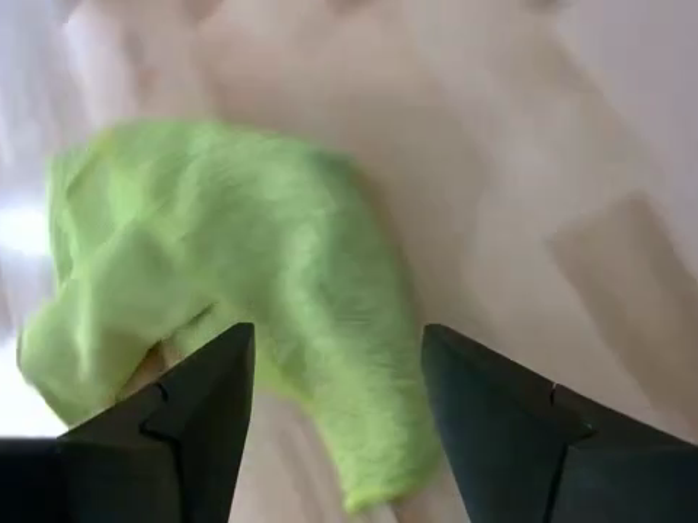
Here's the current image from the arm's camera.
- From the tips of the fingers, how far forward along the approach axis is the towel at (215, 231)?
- Looks like 3.5 inches.
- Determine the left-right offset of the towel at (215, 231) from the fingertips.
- Probably 1.8 inches to the left.
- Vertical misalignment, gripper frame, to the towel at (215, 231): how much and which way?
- Target offset 0.1 inches up.
